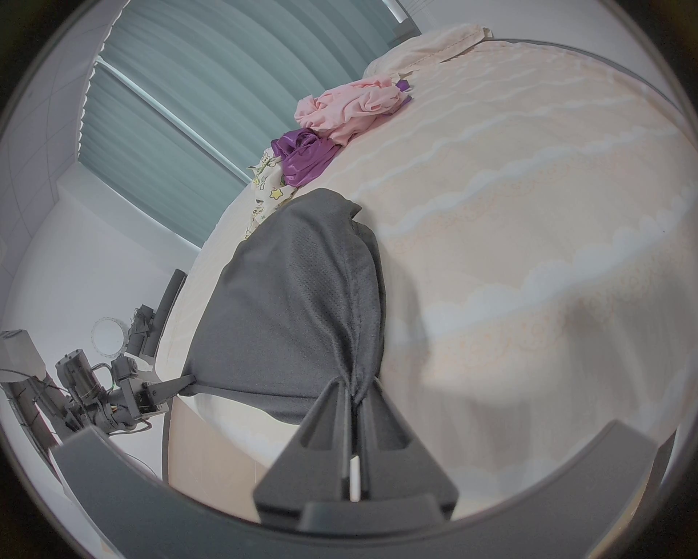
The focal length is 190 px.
Determine the additional camera distance of the spot at pixel 228,369 over the spot at pixel 308,369.
Options: 4.0cm | 8.7cm | 12.8cm | 5.9cm
5.9cm
Compute the depth of the spot at pixel 212,126 in camera coordinates.
Options: 190.3cm | 571.9cm | 109.8cm | 329.9cm
109.8cm
Which one is farther, camera-wise: the spot at pixel 317,138 or the spot at pixel 346,249?
Options: the spot at pixel 346,249 | the spot at pixel 317,138
the spot at pixel 317,138
How far away from the viewer does the spot at pixel 327,368 sit?
Options: 17.6cm | 10.0cm
10.0cm
What's the spatial distance between the spot at pixel 212,126 and the spot at pixel 308,369?
Options: 320.3cm | 202.3cm
202.3cm
Camera-to-spot at pixel 432,308 range?
Options: 27.3cm | 15.9cm | 9.2cm | 5.4cm
9.2cm
In the actual world, the spot at pixel 327,368 is how far from the spot at pixel 346,249?
Options: 6.9cm | 10.4cm
6.9cm
